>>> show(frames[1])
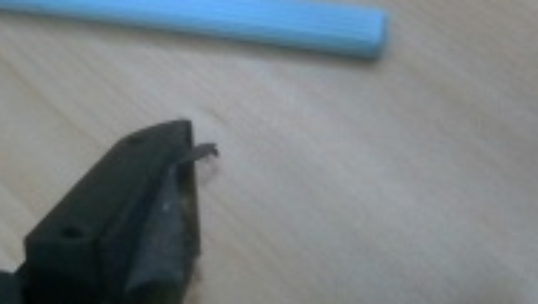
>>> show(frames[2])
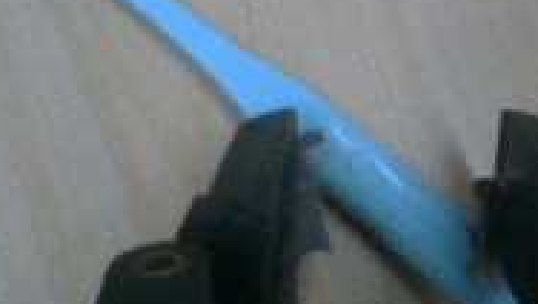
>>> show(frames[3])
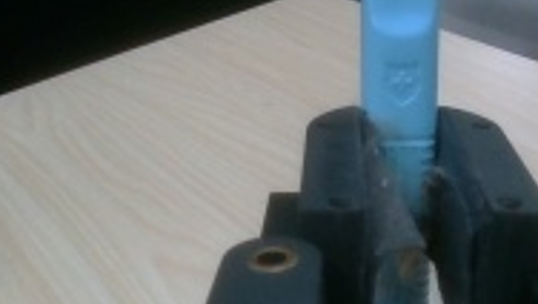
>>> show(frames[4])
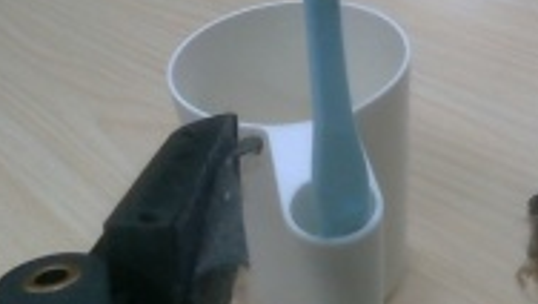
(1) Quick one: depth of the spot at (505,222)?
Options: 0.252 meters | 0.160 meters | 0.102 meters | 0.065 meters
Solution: 0.252 meters
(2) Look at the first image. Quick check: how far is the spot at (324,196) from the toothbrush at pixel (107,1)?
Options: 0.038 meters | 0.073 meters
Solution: 0.073 meters
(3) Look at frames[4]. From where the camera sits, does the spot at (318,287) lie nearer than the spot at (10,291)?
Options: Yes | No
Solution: No
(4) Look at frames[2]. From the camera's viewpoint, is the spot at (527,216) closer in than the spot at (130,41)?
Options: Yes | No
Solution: Yes
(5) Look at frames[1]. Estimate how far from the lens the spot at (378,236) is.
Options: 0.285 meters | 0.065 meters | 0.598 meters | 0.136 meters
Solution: 0.136 meters
